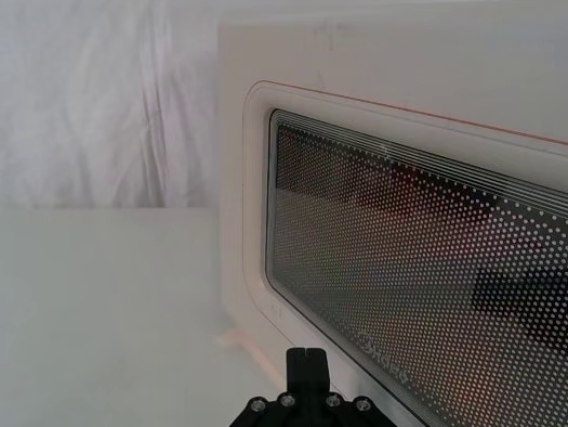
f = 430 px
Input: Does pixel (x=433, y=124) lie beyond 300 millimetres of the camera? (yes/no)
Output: no
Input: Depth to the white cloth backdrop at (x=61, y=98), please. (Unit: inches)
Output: Maybe 24.5 inches.
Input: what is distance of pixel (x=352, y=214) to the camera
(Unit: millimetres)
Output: About 215 millimetres.
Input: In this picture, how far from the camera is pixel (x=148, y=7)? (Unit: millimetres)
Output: Its depth is about 592 millimetres.
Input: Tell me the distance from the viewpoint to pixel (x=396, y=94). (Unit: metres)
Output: Looks like 0.172 metres.
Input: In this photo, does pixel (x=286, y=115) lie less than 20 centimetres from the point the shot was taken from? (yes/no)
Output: no
